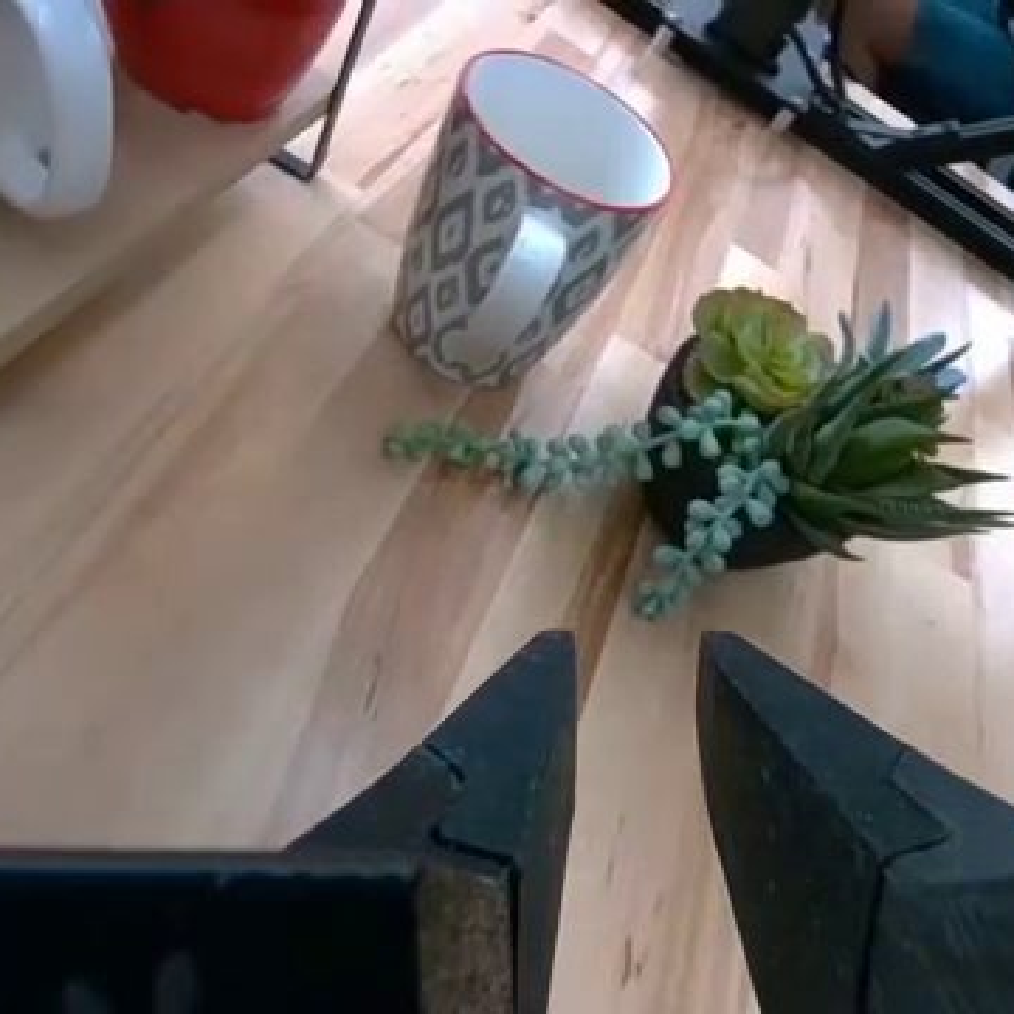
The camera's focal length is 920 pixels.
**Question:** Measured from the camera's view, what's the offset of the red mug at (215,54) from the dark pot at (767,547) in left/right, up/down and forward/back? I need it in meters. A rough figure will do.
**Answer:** left: 0.19 m, then up: 0.17 m, then back: 0.03 m

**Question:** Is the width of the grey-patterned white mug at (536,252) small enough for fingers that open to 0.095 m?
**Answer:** yes

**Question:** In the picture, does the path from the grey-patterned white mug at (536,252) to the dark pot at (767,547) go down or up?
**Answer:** down

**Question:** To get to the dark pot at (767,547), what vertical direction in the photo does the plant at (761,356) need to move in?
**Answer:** down

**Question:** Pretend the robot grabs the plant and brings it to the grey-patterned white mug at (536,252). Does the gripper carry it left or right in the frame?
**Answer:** left

